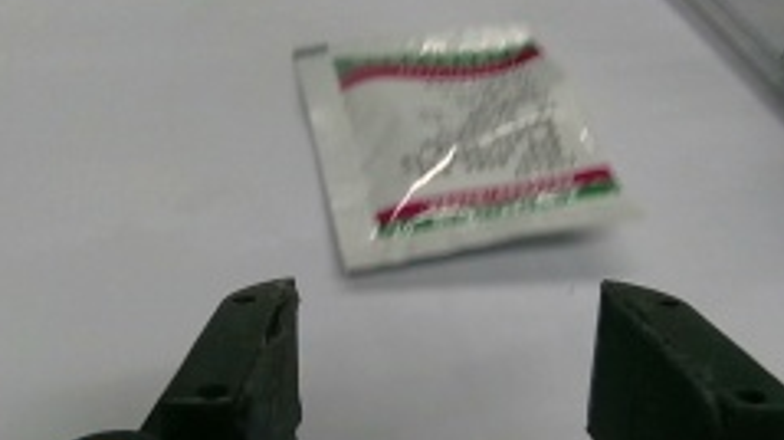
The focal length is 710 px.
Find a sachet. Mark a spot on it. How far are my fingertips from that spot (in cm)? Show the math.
Where the fingertips would meet: pixel (438, 343), depth ~ 11.4 cm
Sachet: pixel (457, 146), depth ~ 18.5 cm
Forward = object depth - fingertip depth = 18.5 - 11.4 = 7.1 cm
Right of the fingertips ~ 1.1 cm
Down from the fingertips ~ -4.6 cm
Straight-line distance = sqrt(forward**2 + right**2 + down**2) = sqrt(7.1**2 + 1.1**2 + (-4.6)**2) = 8.5 cm
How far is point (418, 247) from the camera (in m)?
0.166
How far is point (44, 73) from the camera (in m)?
0.183
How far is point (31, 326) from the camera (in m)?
0.141
